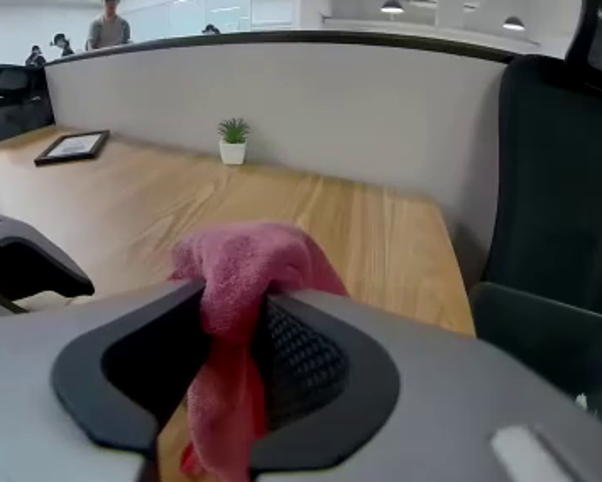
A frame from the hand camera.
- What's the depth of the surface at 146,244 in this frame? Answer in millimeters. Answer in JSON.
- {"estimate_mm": 281}
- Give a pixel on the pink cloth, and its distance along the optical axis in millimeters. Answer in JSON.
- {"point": [246, 266], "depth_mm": 100}
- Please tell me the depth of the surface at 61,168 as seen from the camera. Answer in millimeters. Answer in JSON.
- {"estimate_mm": 381}
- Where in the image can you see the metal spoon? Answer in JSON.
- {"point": null}
